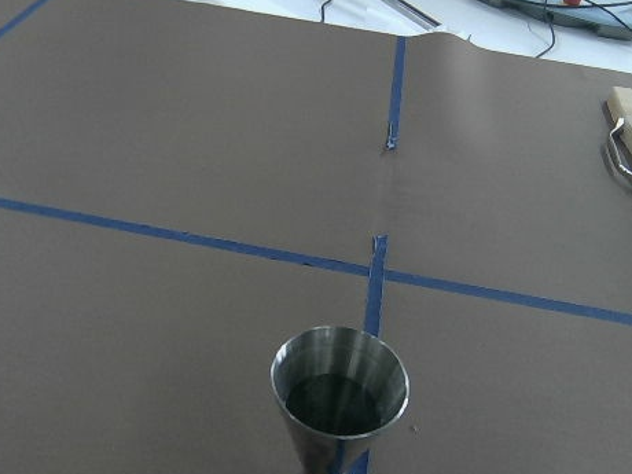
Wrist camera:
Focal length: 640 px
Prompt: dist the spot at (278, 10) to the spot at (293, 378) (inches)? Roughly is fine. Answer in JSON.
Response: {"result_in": 35}

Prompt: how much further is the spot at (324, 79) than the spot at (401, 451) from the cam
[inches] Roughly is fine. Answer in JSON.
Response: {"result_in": 12}

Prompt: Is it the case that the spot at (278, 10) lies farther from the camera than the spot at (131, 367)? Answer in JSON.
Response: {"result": true}

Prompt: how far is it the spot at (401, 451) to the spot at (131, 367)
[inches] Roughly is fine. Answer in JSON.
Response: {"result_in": 6}

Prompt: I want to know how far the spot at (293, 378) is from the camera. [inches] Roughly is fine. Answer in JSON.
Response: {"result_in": 9}

